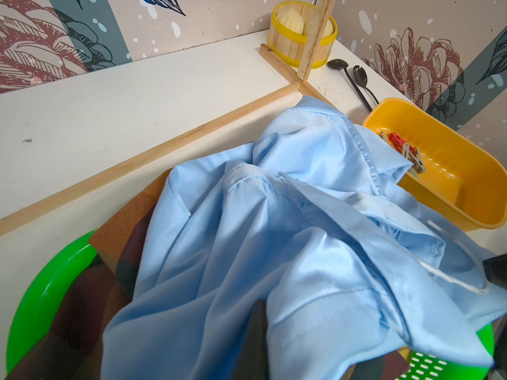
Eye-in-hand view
Camera distance of the yellow bin at pixel column 480, row 182? Roughly is fine.

Looks like 37 cm.

From where this photo was taken, how far away is the spot at pixel column 46, row 261? Roughly is fine.

Around 28 cm.

How far into the scene is the spot at pixel column 404, row 98, counting from the camera? Roughly is fine.

The spot at pixel column 404, row 98 sits about 52 cm away.

Between the spot at pixel column 268, row 294 and the spot at pixel column 167, row 217, what's closest to the camera?

Looks like the spot at pixel column 268, row 294.

Give the depth of the spot at pixel column 20, row 310 relative to the camera. Roughly is fine.

About 17 cm.

